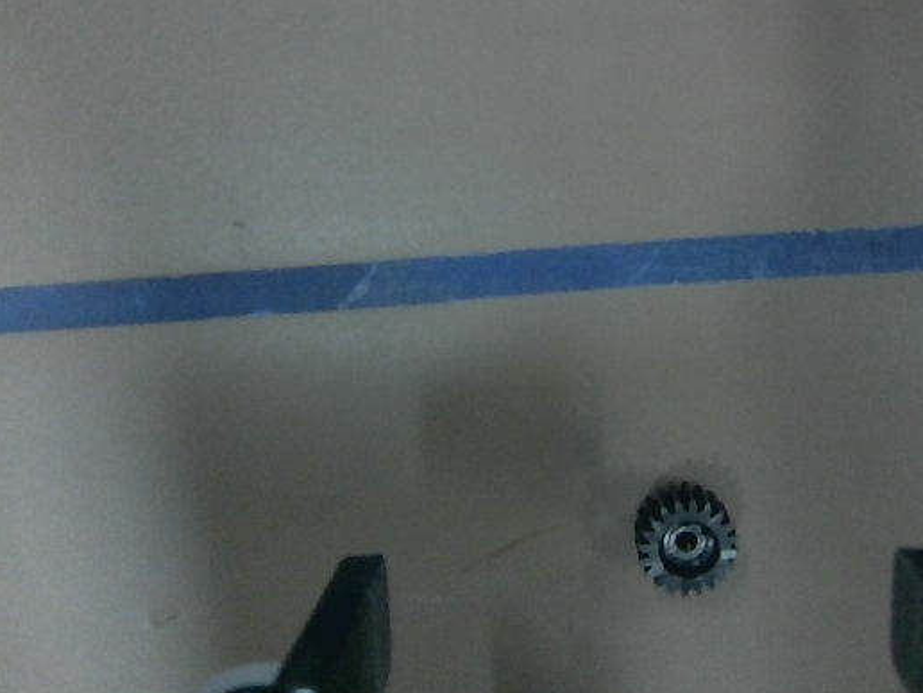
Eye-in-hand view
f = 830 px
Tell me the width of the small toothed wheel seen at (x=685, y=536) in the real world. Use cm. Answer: about 2.2 centimeters
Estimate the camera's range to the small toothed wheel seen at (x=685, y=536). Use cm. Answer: about 18.4 centimeters
